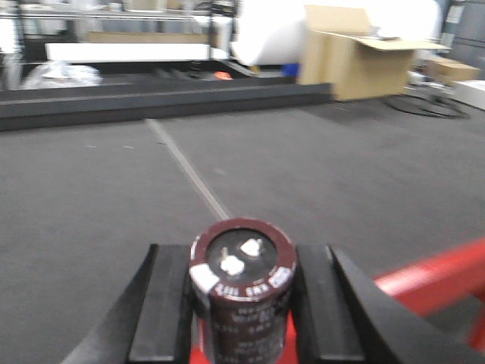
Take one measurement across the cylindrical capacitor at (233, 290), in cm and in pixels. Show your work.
Actual span ≈ 2.7 cm
Opposite edges: (192, 290), (291, 290)
Apparent span = 291 - 192 = 99 px
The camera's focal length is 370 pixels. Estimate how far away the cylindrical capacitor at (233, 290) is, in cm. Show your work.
Depth = focal length * actual span / apparent span = 370 * 2.7 / 99 = 10.1 cm
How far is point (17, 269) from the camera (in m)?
0.60
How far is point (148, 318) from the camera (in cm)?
8.7
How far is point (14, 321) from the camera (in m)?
0.51
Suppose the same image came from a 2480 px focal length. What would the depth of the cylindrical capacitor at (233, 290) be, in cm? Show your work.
Depth = focal length * actual span / apparent span = 2480 * 2.7 / 99 = 67.6 cm
